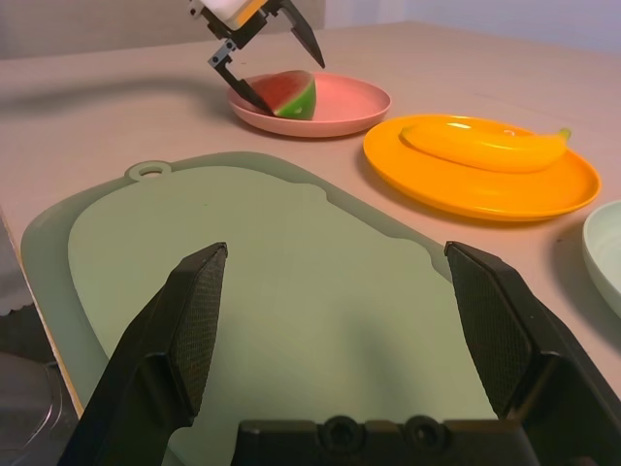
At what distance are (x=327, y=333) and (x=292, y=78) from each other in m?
0.323

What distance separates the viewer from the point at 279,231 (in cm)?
25.6

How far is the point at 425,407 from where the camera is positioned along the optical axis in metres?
0.162

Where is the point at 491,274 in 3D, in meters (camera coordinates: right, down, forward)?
(0.049, 0.011, 0.101)

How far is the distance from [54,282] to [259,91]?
28.5 cm

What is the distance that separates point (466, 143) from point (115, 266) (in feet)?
0.951

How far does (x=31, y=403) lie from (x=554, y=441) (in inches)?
18.37

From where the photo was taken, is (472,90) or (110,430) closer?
(110,430)

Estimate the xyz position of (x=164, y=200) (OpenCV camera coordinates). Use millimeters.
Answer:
(-103, -24, 280)

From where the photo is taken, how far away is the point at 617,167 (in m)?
0.346

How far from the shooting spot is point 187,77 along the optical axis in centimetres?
55.1

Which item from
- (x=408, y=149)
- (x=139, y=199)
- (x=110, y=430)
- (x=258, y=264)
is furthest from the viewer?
(x=408, y=149)

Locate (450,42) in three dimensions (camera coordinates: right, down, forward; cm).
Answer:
(31.1, -40.7, 80.9)

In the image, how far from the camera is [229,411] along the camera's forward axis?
15.8cm

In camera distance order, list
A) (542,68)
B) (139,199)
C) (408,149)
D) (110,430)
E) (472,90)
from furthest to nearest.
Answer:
(542,68)
(472,90)
(408,149)
(139,199)
(110,430)

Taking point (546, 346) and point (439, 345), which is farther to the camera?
point (439, 345)

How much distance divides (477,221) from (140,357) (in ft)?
0.840

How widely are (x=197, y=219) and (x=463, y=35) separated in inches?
34.91

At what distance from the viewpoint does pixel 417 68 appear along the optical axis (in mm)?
617

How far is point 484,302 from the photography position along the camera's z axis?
0.333 ft

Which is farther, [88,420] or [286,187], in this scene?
[286,187]

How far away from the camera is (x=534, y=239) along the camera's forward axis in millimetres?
259

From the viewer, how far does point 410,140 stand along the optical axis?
35.8 centimetres
